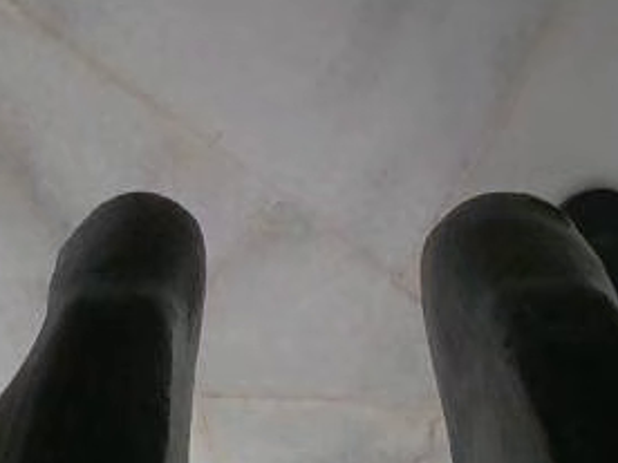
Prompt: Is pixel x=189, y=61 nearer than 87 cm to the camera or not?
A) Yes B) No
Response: A

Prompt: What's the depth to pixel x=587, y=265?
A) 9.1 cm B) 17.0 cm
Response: A

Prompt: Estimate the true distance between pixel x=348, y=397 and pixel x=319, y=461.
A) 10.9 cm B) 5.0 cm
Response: B

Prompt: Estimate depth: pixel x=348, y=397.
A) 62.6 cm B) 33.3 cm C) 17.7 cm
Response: A

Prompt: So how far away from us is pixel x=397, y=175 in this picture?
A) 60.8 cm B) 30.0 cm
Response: A

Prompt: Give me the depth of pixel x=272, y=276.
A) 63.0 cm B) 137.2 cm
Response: A

